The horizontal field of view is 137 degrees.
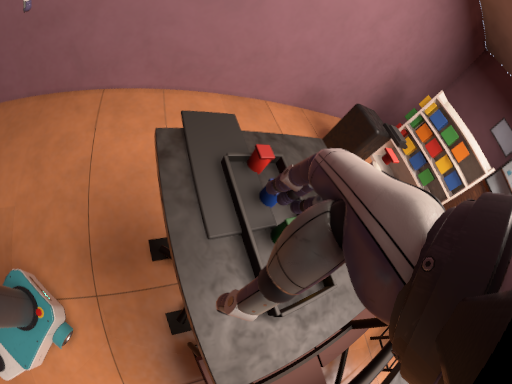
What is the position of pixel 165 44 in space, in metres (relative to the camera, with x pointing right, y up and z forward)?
(-0.695, 1.133, 1.273)

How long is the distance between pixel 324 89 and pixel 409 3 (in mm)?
1557

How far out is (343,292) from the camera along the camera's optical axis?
402 mm

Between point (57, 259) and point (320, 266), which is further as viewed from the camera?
point (57, 259)

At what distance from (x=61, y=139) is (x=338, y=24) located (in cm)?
248.3

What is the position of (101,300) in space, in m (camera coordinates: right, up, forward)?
(-0.767, -0.539, 0.774)

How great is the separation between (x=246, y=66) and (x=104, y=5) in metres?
1.338

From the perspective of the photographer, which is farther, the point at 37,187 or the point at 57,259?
the point at 37,187

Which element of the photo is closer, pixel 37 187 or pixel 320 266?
pixel 320 266

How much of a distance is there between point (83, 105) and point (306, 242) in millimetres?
1909

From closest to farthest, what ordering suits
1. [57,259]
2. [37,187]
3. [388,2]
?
[57,259]
[37,187]
[388,2]

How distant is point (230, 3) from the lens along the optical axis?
1131mm

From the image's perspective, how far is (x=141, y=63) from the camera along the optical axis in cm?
133.1

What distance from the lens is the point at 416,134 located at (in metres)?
2.302

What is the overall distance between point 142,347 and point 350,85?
3.194 meters

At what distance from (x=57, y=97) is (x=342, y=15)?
259.5 centimetres

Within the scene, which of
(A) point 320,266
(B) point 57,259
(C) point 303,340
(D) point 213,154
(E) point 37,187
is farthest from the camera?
(E) point 37,187

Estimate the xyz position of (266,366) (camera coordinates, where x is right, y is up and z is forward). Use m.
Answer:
(0.017, -0.281, 0.265)

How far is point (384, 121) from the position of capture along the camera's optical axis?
11.301 feet

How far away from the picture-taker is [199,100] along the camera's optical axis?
177.2 centimetres

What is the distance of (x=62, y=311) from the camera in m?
0.574

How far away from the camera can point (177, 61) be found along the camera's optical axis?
4.779 feet

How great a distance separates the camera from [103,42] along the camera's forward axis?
101.1 centimetres
